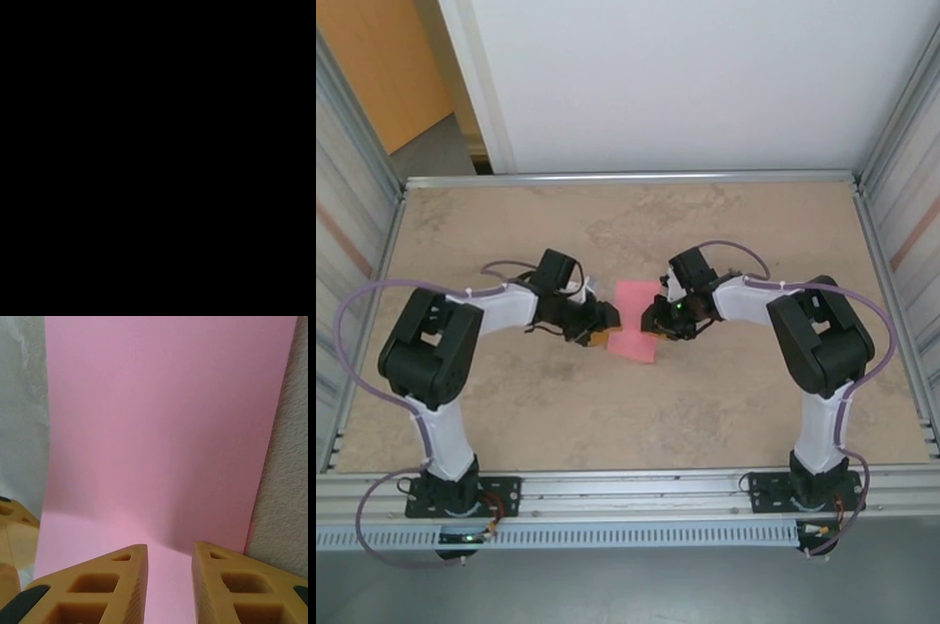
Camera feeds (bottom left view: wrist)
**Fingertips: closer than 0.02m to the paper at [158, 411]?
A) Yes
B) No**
B)

